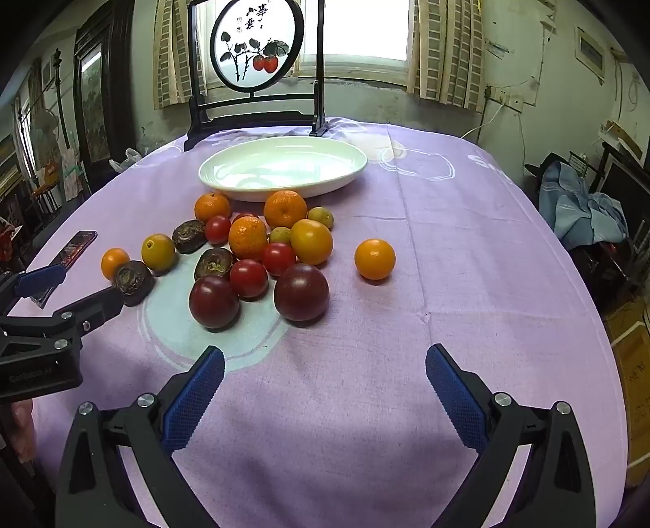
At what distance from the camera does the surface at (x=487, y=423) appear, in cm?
Approx. 5.6 centimeters.
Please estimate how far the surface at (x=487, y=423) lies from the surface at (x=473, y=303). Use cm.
Approx. 16.1 centimeters.
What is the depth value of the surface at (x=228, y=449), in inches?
Approx. 4.6 inches.
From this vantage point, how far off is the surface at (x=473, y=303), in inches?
Approx. 7.7 inches.
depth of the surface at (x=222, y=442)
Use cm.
Approx. 11.8 centimeters.
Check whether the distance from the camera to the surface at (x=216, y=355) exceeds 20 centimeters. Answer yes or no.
No.
